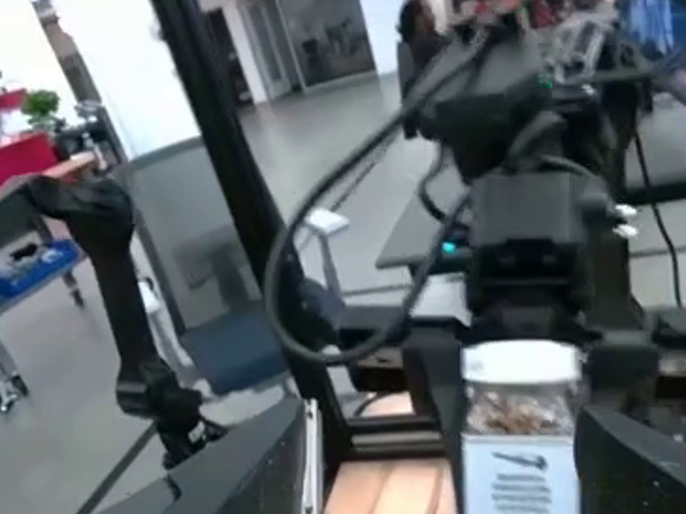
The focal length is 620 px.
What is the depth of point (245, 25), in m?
5.616
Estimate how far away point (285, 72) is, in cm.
578.7
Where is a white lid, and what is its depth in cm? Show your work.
Pixel: (509, 362)
Opposite edges: (462, 363), (579, 363)
Span in the image = 579 − 462 = 117 px
Real span ≈ 4.4 cm
Depth = focal length × real span ÷ span in the image = 620 × 4.4 ÷ 117 = 23.3 cm
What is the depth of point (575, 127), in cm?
33.3
